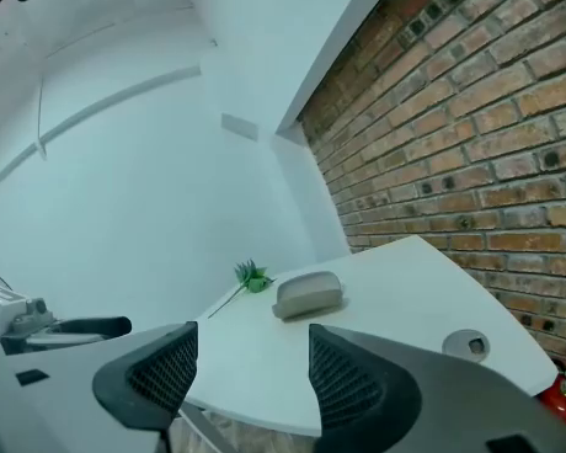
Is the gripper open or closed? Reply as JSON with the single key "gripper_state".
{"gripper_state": "open"}
I'd like to know which is nearer the camera: the spot at (306, 293) or the surface at (313, 212). Use a full sentence.
In this photo, of the spot at (306, 293) and the surface at (313, 212), the one closer to the camera is the spot at (306, 293).
Estimate the camera's range to the surface at (230, 342). Answer in inches. Use a full sentence.
Along the camera's viewing axis, the surface at (230, 342) is 15.4 in out.
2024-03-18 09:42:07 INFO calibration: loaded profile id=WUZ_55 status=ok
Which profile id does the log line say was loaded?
WUZ_55
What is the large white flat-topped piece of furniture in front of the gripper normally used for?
Putting things on
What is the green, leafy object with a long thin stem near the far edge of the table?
An artificial flower or plant
